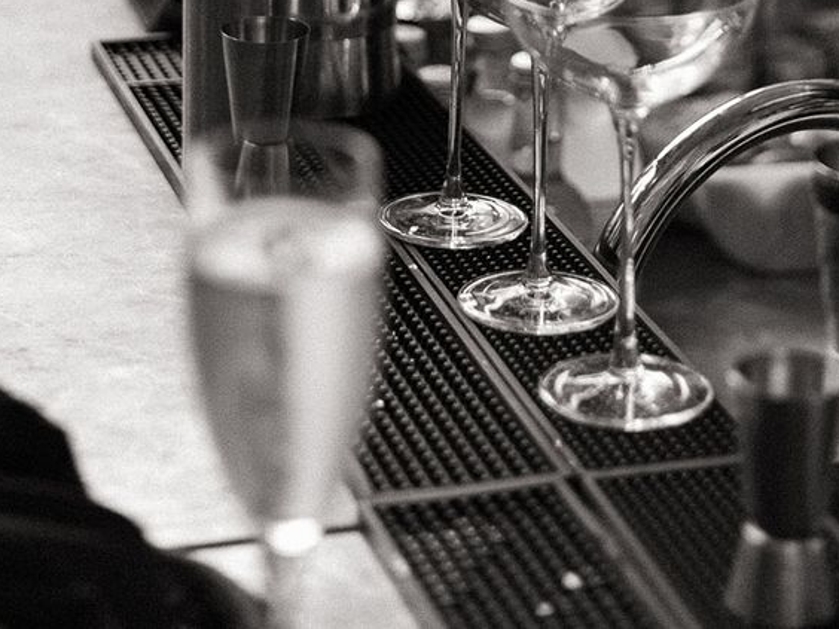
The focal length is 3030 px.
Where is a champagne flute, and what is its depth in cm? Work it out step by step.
Position in the image: (283, 324)
Edge pixels: (283, 628), (296, 124)
Apparent size = sqrt((296 - 283)^2 + (628 - 124)^2) = 504 px
Physical size ≈ 15.5 cm
Distance = focal length * physical size / apparent size = 3030 * 15.5 / 504 = 93.2 cm
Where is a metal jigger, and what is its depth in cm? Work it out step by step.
Position in the image: (262, 97)
Edge pixels: (261, 194), (264, 15)
Apparent size = sqrt((264 - 261)^2 + (194 - 15)^2) = 179 px
Physical size ≈ 7.7 cm
Distance = focal length * physical size / apparent size = 3030 * 7.7 / 179 = 130.3 cm
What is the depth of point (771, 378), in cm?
105.0
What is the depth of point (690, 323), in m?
1.65
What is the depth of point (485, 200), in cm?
139.8
